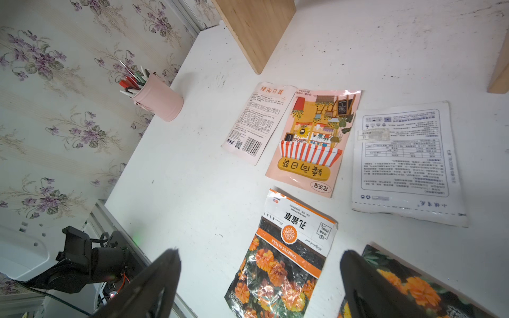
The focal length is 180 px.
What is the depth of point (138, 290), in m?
0.069
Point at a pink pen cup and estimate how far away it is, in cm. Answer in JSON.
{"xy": [156, 98], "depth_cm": 50.6}
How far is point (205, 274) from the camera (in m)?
0.306
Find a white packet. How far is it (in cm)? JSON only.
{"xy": [267, 103], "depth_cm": 38.8}
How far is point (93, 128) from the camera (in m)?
0.572
